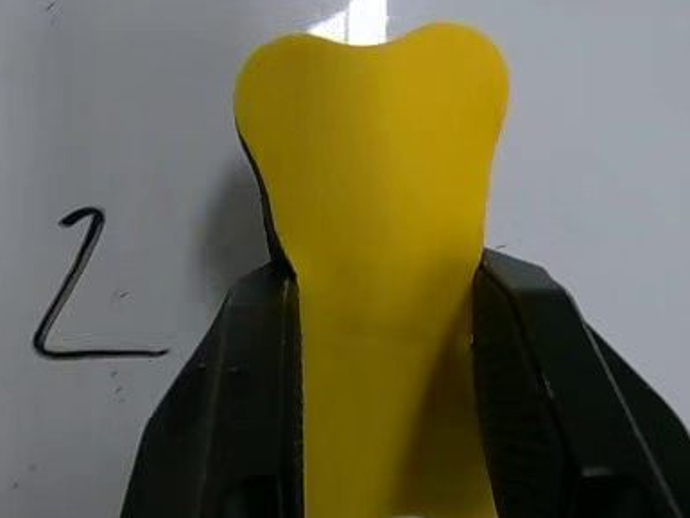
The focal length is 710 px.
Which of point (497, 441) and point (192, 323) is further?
point (192, 323)

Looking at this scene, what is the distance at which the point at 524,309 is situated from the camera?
0.08m

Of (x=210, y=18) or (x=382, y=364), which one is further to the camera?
(x=210, y=18)

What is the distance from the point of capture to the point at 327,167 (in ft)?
0.30

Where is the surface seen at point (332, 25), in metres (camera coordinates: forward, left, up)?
(0.139, 0.003, 0.047)

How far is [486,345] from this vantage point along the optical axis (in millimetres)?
90

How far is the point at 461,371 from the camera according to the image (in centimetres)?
9.6

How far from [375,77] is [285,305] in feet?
0.11

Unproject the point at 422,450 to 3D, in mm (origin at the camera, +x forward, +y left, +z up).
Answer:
(97, -10, -26)

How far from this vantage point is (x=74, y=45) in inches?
5.02

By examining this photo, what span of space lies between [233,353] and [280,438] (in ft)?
0.04

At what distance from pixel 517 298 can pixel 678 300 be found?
3.07 inches

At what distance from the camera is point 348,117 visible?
0.305 feet

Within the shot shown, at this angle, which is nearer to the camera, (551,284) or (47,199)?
(551,284)

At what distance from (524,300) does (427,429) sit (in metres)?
0.02

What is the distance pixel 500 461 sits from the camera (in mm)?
83

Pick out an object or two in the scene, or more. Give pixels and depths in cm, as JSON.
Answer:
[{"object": "yellow eraser", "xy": [373, 273], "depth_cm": 9.3}]

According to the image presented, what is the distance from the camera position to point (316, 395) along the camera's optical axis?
3.70 inches
